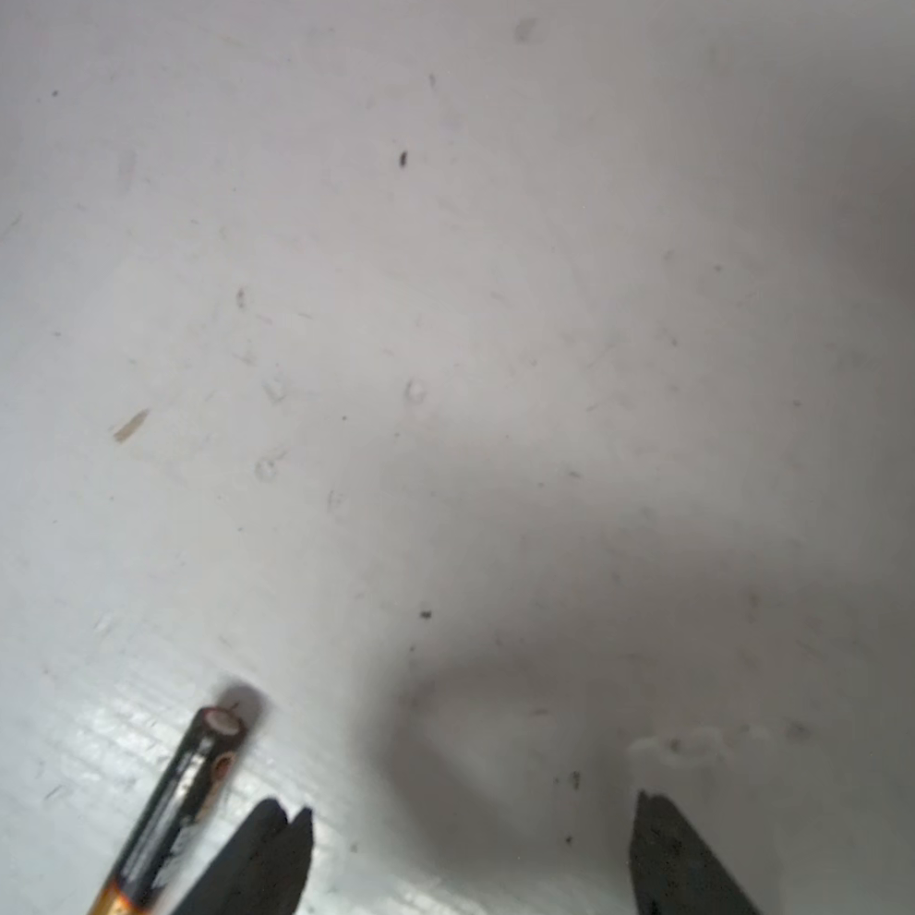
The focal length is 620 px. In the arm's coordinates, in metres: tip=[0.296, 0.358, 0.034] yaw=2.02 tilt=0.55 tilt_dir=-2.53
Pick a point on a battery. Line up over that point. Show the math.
Battery: at (200, 765)
Spot straight below the gripper: (471, 770)
Offset right in the image ~ -0.047 m
Offset up in the image ~ 0.003 m
Image right, in the arm's axes = (cos(yaw), sin(yaw)) = (cos(2.02), sin(2.02)) = (-0.434, 0.901)
Image up, in the arm's axes = (-sin(yaw), cos(yaw)) = (-0.901, -0.434)
Move = offset right * image right + offset up * image up = -0.047 * (-0.434, 0.901) + 0.003 * (-0.901, -0.434) = (0.018, -0.044) m
New position = tip + move = (0.296, 0.358) + (0.018, -0.044) = (0.314, 0.314) m
Distance to move = sqrt(0.018**2 + (-0.044)**2) = 0.048 m
Lined up before moving (within 0.02 m)? 0.048 >= 0.02, so no
